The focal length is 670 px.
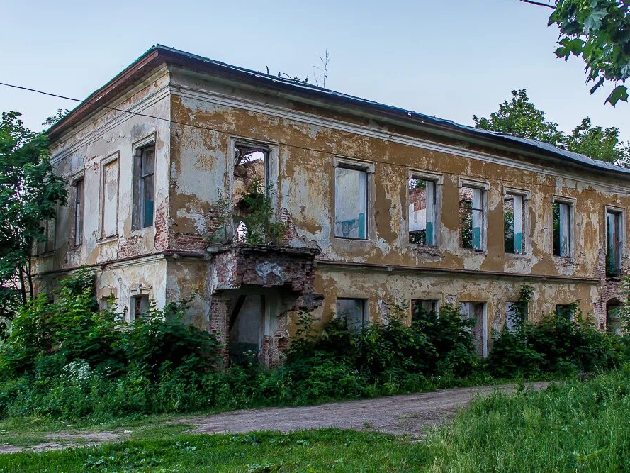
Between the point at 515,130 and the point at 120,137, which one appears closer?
the point at 120,137

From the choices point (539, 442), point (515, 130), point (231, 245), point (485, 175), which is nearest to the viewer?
point (539, 442)

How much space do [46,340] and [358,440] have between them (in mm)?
9649

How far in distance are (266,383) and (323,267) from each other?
3600 millimetres

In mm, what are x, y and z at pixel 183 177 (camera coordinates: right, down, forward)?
(-2677, -1202, 13691)

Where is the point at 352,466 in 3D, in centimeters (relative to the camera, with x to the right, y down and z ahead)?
(38, 231, 672)

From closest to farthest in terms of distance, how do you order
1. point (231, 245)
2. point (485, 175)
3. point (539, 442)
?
point (539, 442) < point (231, 245) < point (485, 175)

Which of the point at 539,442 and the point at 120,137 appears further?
the point at 120,137

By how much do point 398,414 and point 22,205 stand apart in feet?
40.8

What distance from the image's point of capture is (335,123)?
16118mm

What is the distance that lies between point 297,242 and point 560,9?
8.85m

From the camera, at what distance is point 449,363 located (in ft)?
53.9

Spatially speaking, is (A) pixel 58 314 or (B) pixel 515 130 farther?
(B) pixel 515 130

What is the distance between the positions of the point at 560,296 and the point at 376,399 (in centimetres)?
1017

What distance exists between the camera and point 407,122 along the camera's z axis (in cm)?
1738

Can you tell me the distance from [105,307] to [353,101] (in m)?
7.77

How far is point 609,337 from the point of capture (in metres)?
20.5

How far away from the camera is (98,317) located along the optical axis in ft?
45.8

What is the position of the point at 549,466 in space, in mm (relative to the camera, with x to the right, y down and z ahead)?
(1987, 1945, 5612)

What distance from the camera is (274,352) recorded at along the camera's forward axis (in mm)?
14412

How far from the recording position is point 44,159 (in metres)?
18.9

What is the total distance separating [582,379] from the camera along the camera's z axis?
12.3 meters

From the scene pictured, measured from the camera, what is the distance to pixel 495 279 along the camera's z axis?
19.1m
